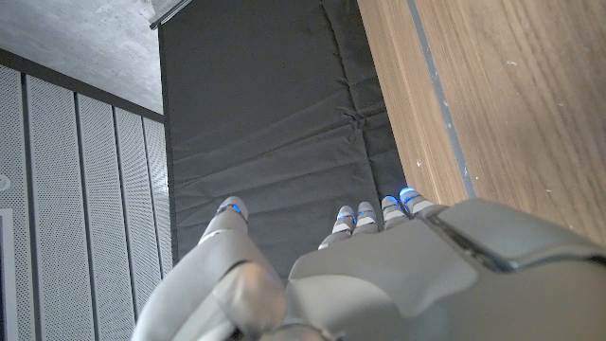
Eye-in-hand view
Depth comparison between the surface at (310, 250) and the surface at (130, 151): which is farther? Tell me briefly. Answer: The surface at (130, 151), I'd say.
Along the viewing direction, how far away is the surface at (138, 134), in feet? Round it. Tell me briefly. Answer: Maybe 5 feet.
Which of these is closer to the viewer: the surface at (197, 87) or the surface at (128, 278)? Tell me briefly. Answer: The surface at (197, 87), by the look of it.
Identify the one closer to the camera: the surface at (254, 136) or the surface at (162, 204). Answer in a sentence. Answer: It's the surface at (254, 136).
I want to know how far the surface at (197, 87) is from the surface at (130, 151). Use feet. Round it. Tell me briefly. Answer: About 3 feet apart.
